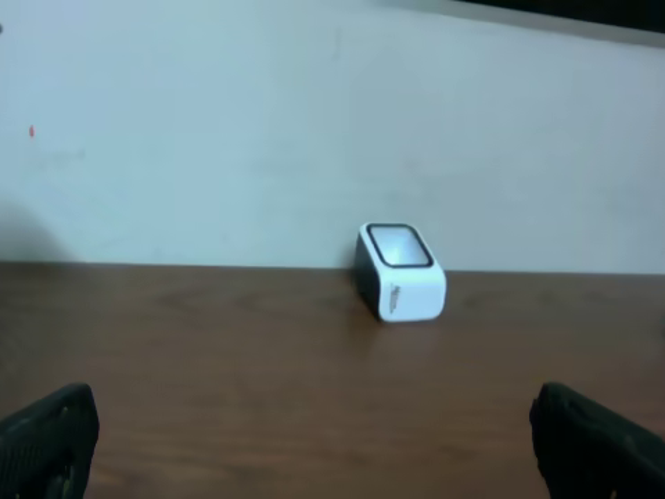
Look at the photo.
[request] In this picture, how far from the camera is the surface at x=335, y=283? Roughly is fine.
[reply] about 63cm
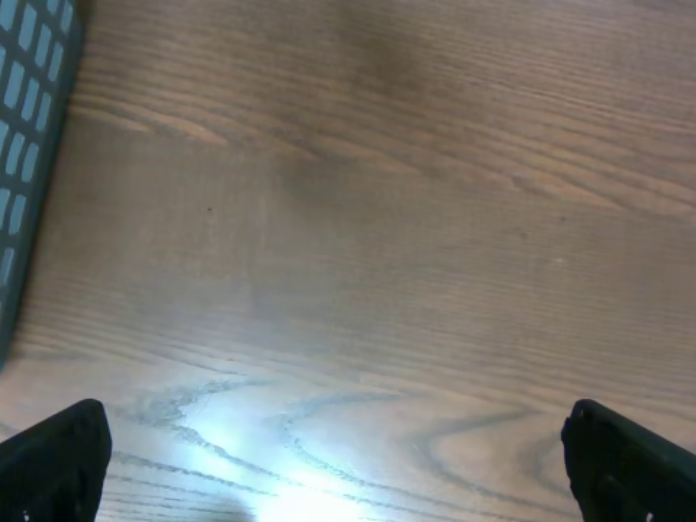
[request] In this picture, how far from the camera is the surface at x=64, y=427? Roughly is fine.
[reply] about 8cm
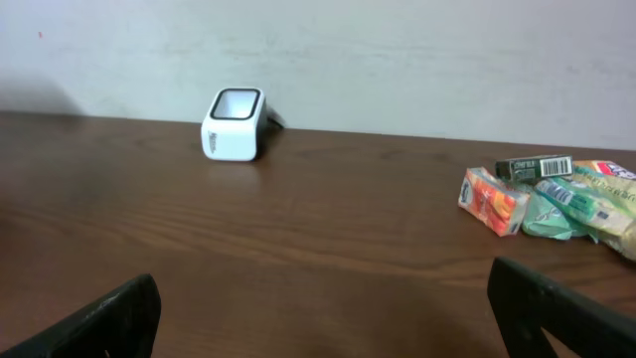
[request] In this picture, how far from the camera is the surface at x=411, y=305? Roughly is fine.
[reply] about 29cm
